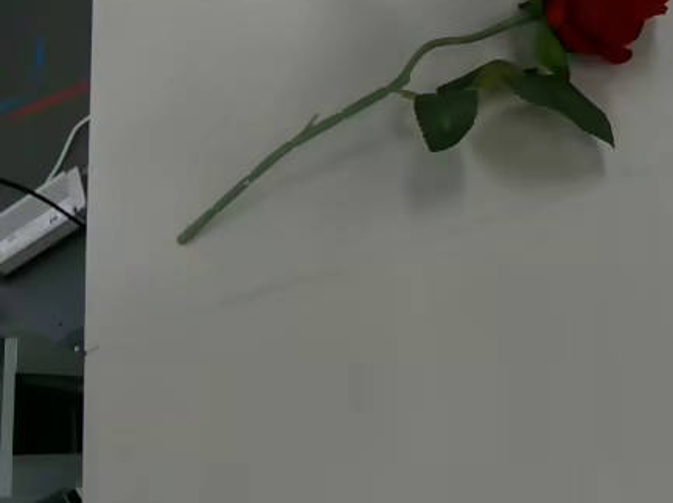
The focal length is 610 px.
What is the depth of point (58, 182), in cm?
147.9
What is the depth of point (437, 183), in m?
0.335
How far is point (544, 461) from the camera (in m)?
0.267
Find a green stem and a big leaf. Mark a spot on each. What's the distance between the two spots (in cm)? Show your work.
Green stem: at (311, 131), depth ≈ 37.4 cm
Big leaf: at (442, 120), depth ≈ 29.7 cm
Gap in the image plane ≈ 7.1 cm
Depth gap = 37.4 − 29.7 = 7.7 cm
Distance = √(gap in the image plane² + depth gap²) = √(7.1² + 7.7²) = 10.5 cm
